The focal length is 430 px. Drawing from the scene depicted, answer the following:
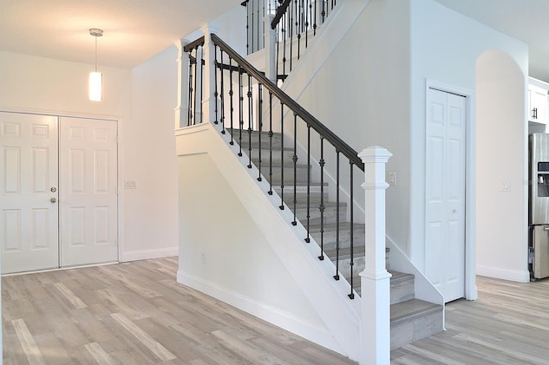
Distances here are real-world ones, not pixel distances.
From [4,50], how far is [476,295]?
238 inches

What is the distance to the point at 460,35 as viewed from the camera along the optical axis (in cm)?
424

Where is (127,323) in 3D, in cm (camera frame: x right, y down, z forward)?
(-121, 116, 354)

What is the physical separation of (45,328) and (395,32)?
383 centimetres

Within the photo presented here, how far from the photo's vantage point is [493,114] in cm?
533

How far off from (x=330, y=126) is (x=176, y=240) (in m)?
3.51

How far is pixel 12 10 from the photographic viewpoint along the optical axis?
3.96 m

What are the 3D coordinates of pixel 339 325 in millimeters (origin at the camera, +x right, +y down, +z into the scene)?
(446, 982, 2948)

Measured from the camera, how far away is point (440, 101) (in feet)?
13.2

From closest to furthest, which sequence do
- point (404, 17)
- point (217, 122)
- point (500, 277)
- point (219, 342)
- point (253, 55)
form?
point (219, 342) < point (404, 17) < point (217, 122) < point (500, 277) < point (253, 55)

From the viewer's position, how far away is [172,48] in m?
6.96

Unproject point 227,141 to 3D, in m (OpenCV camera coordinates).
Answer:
(-0.45, -0.40, 4.17)

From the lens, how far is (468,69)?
4.31 m

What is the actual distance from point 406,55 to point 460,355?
7.88ft

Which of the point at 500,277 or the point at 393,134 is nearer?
the point at 393,134

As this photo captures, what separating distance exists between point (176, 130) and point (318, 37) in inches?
75.2

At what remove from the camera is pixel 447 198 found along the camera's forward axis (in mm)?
4077

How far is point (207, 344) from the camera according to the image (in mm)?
3094

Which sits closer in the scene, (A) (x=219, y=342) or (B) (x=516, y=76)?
(A) (x=219, y=342)

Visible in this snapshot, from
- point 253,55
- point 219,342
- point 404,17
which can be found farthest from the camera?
point 253,55

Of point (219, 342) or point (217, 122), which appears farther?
point (217, 122)

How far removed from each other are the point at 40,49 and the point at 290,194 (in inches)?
145

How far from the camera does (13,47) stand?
16.8 feet
